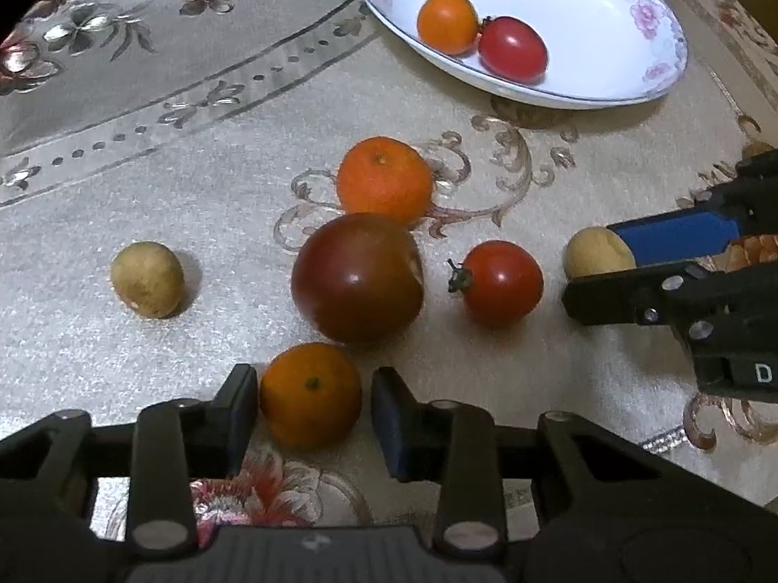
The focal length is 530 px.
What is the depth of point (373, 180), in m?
0.18
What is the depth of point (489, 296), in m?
0.17
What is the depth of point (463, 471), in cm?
7.6
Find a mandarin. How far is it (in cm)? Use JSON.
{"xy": [385, 180], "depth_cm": 18.0}
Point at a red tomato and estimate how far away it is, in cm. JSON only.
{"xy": [513, 46], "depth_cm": 21.5}
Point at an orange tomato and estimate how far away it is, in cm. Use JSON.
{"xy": [447, 21], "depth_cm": 22.3}
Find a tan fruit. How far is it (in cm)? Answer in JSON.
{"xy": [147, 280], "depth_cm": 16.6}
